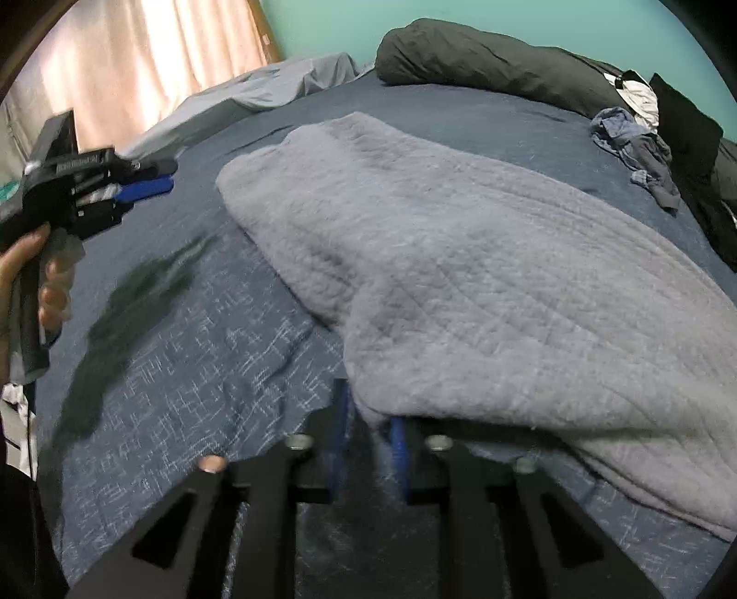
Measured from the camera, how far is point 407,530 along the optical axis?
95 millimetres

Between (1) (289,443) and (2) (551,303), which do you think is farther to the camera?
(2) (551,303)

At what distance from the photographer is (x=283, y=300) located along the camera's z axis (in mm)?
180

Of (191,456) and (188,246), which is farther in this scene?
(188,246)

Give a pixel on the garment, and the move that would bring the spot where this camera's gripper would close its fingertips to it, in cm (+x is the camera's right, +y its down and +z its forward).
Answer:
[484,277], offset (5.5, -5.5, -0.3)

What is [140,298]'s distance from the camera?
217 millimetres

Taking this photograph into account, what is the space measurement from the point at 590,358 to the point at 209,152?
2.406ft

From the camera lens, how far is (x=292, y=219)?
0.576 ft

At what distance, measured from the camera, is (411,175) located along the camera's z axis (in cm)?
20.2

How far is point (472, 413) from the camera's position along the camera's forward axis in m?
0.095

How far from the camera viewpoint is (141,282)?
0.231 m

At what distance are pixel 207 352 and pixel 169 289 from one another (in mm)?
102

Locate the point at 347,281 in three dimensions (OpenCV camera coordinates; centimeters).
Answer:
(-1.1, -1.8, 15.0)

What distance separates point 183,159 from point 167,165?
0.560m

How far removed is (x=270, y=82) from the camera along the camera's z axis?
776mm

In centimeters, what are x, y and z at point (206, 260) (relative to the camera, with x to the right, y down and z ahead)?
(-14.7, -5.0, 22.6)

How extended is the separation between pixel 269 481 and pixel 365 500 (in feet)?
0.212

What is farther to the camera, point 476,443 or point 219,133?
point 219,133
